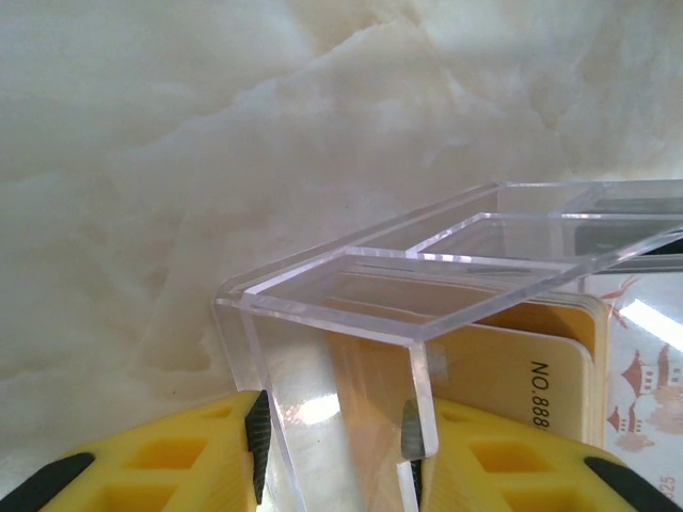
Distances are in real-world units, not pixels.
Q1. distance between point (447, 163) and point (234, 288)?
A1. 0.07 metres or so.

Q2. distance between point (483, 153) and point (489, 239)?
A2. 0.03 metres or so.

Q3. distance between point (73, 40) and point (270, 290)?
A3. 0.06 metres or so.

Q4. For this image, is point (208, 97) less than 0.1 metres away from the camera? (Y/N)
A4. Y.

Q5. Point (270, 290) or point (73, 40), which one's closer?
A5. Pretty sure it's point (73, 40).

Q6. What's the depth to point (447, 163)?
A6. 0.12 metres, roughly.

